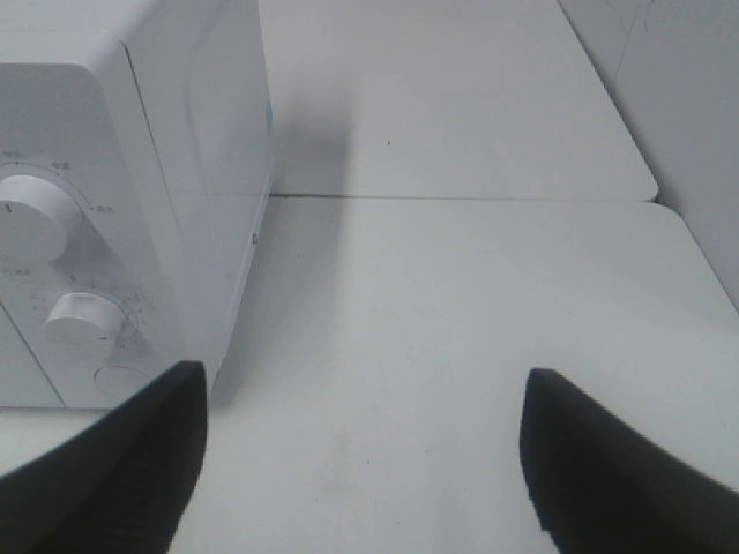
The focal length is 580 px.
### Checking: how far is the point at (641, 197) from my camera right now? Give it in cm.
56.2 centimeters from the camera.

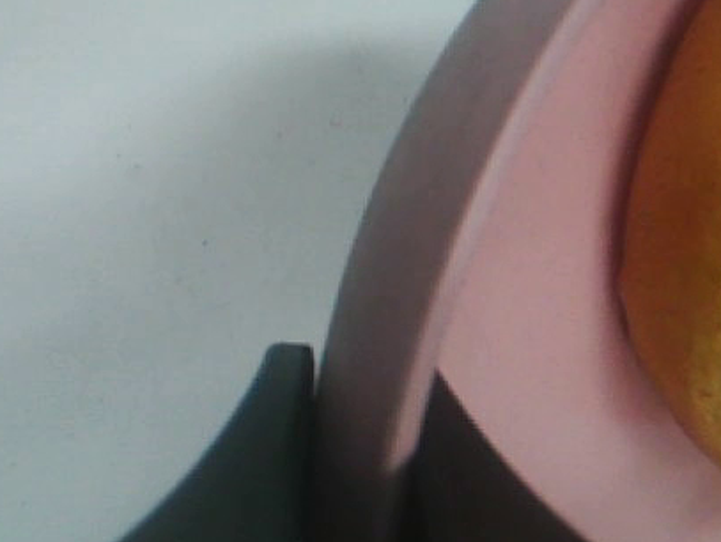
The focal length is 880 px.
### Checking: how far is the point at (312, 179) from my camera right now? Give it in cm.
30.1 centimeters from the camera.

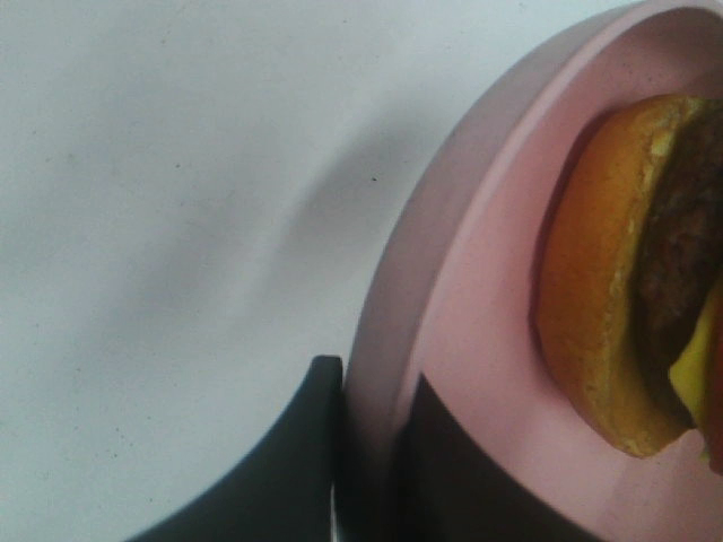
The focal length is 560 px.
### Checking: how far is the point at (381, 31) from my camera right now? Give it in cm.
25.7 centimeters from the camera.

